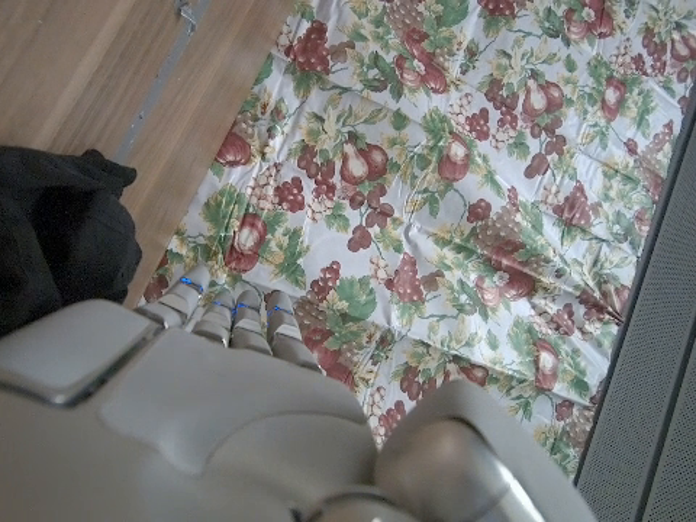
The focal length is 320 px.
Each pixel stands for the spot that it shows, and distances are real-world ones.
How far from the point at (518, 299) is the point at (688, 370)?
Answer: Just about 927 mm.
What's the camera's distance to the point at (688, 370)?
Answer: It's about 1188 mm away.
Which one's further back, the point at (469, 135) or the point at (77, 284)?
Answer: That's the point at (469, 135).
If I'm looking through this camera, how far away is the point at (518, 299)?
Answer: Somewhere near 700 mm.
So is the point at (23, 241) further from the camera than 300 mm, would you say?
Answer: No.
